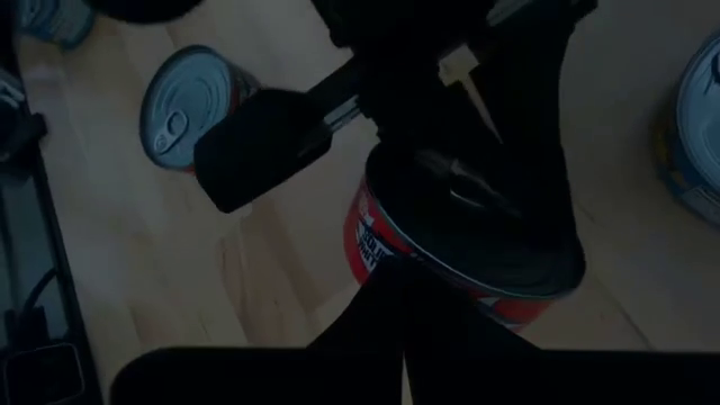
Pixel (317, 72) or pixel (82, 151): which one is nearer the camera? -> pixel (317, 72)
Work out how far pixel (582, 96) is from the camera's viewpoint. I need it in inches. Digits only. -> 6.8
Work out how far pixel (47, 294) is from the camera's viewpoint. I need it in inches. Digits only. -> 12.6
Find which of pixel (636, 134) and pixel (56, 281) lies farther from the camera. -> pixel (56, 281)
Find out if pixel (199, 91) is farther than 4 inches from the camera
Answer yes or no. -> yes
